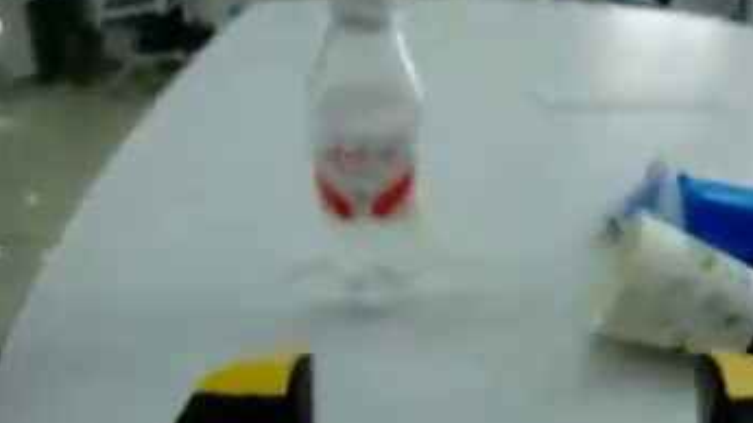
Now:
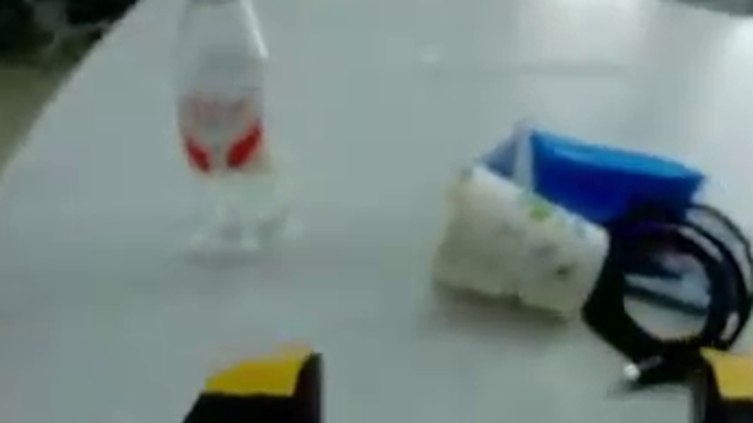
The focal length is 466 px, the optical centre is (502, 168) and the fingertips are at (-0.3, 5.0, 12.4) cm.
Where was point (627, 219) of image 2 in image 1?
out of view
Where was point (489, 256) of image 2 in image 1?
[661, 309]
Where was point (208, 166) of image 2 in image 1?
[349, 214]
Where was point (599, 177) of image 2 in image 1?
[743, 218]
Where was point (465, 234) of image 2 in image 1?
[639, 289]
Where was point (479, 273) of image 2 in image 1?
[649, 327]
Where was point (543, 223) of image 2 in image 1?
[712, 273]
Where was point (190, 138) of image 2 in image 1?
[329, 183]
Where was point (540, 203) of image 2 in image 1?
[707, 252]
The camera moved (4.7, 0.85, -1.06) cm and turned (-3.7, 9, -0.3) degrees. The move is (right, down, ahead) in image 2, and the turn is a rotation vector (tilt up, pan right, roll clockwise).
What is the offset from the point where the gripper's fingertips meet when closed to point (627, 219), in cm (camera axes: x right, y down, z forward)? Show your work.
Match in image 1: out of view, so can't triangulate
Depth ≈ 28.8 cm
Right of the camera ≈ 7.9 cm
Down from the camera ≈ 3.2 cm
Offset = (right, down, depth) − fingertips = (7.9, 3.2, 28.8) − (-0.3, 5.0, 12.4) = (8.2, -1.8, 16.4) cm
Between the fingers? no
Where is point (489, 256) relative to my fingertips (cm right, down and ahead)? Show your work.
Match in image 1: (661, 309)
Lens distortion: too large to triangulate
Depth ≈ 21.8 cm
Right of the camera = (x − centre x) × depth / focal length = (489 − 502) × 21.8 / 466 = -0.6 cm
Down from the camera = (y − centre y) × depth / focal length = (256 − 168) × 21.8 / 466 = 4.1 cm
Offset = (right, down, depth) − fingertips = (-0.6, 4.1, 21.8) − (-0.3, 5.0, 12.4) = (-0.3, -0.9, 9.4) cm
Between the fingers? no
